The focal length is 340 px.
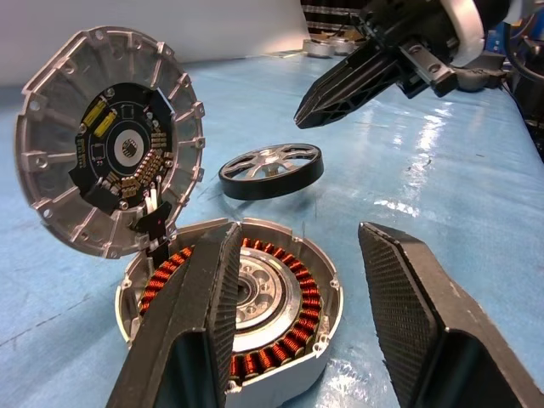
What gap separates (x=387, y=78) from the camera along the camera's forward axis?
205 millimetres

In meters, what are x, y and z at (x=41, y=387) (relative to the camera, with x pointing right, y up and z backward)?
(-0.090, -0.071, -0.130)

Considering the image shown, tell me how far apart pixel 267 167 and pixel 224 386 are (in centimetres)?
19.3

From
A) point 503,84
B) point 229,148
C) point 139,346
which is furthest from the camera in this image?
point 503,84

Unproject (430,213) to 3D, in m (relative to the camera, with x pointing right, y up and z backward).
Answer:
(0.125, -0.006, -0.262)

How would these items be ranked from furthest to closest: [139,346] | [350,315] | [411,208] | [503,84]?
[503,84]
[411,208]
[350,315]
[139,346]

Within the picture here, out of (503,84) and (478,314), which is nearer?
(478,314)

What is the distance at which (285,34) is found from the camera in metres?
0.935

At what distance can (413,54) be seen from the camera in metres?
0.187

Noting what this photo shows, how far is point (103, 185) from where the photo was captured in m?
0.131

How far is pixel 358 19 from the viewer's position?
20.7cm

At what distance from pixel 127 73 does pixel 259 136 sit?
262 millimetres

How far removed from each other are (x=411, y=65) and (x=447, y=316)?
0.171 m

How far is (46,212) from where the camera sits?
4.21 inches

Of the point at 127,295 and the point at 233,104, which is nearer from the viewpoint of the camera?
the point at 127,295

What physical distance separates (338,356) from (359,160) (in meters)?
0.234

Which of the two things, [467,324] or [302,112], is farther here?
[302,112]

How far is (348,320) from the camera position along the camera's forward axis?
16.9 cm

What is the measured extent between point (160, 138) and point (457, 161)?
323 mm

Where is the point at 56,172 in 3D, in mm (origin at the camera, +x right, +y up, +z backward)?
(-70, 11, -108)

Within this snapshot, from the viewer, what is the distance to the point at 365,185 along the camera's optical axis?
0.974 ft

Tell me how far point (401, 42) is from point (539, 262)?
0.169 meters

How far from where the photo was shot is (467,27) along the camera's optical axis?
0.175m
